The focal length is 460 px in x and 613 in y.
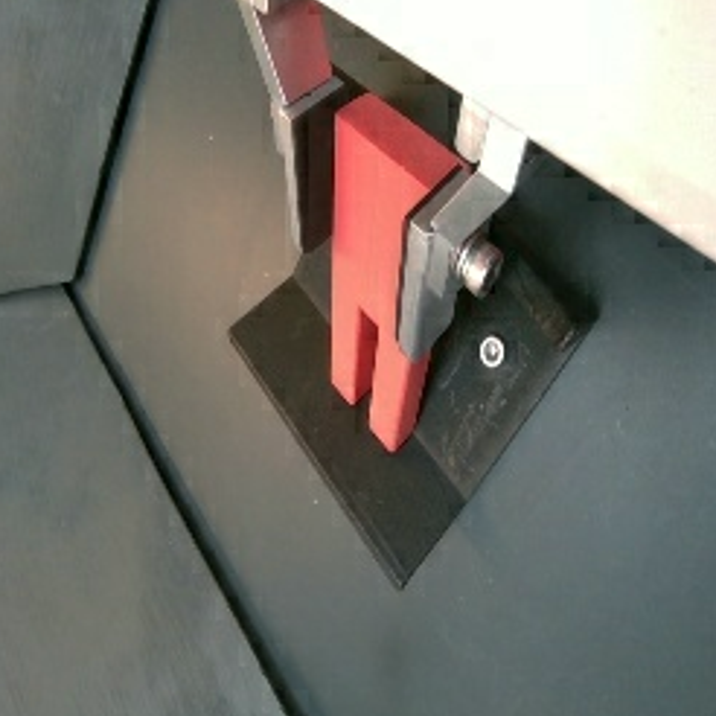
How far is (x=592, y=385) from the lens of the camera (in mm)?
173

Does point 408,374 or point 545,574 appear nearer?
point 408,374

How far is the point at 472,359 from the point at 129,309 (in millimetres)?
251

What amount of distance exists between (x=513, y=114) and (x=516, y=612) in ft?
0.552

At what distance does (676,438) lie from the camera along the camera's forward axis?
0.527 ft

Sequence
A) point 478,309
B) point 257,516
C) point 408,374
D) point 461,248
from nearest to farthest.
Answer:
point 461,248
point 408,374
point 478,309
point 257,516

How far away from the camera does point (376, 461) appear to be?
199mm

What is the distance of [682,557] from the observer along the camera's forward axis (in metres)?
0.162

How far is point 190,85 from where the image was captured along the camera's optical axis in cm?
27.3

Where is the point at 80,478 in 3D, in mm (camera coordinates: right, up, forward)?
(-189, -62, 301)

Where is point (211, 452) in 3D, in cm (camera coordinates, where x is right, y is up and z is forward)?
(-9.4, -4.5, 28.7)

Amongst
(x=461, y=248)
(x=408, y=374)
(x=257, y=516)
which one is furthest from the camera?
(x=257, y=516)

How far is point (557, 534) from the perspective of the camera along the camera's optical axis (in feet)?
0.601

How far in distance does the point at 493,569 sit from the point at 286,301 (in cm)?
13.5

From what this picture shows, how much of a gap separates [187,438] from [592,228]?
0.817 ft

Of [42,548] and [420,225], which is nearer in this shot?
[420,225]

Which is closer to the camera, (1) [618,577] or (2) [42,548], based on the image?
(1) [618,577]

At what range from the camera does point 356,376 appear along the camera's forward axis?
0.639ft

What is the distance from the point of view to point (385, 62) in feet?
0.682

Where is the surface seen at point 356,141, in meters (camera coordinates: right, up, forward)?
(0.000, 0.046, 0.130)

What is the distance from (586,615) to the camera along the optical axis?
0.589 ft

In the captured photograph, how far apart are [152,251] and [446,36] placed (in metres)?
0.274

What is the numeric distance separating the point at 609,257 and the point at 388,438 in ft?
0.325
